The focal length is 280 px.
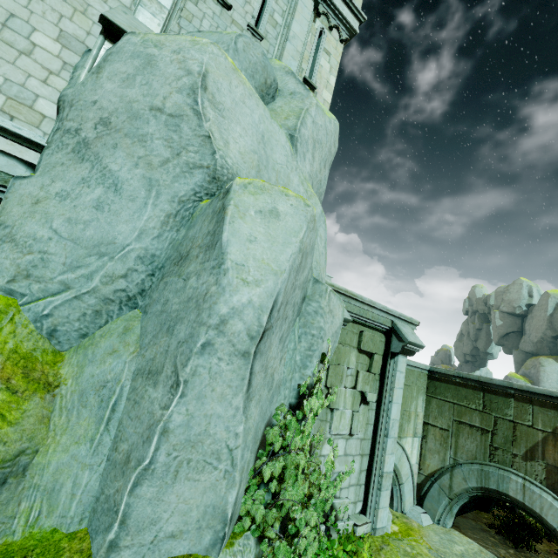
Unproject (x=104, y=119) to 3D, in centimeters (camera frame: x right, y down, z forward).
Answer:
(-244, -223, 390)

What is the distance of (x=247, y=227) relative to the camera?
10.3 ft

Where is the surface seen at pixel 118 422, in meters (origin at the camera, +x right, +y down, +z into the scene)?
(-1.75, 1.56, 3.04)

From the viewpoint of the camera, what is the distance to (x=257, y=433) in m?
3.25

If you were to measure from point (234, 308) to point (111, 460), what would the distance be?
6.79 feet

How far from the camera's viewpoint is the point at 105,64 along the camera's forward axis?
409cm

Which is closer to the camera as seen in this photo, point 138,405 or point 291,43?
point 138,405

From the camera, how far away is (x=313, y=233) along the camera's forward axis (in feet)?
12.9

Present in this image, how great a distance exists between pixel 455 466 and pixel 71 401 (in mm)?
10977

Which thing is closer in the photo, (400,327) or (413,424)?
(400,327)

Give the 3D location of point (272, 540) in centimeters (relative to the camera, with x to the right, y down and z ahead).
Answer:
(-8, 302, 323)

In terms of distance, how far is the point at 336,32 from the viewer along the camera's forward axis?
9094 millimetres

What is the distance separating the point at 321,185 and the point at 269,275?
15.8 feet

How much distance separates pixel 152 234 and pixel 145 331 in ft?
4.14

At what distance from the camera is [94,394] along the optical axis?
3.17 metres

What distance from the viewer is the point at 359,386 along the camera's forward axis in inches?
307

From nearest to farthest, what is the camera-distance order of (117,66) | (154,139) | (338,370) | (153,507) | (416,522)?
(153,507)
(154,139)
(117,66)
(338,370)
(416,522)

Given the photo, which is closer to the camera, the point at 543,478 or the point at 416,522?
the point at 543,478

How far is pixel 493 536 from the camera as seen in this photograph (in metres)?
9.02

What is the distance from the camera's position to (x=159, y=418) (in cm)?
267

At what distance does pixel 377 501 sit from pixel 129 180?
9584mm

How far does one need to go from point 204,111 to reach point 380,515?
10.2 m

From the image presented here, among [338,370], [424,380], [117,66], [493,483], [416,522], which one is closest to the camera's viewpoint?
[117,66]
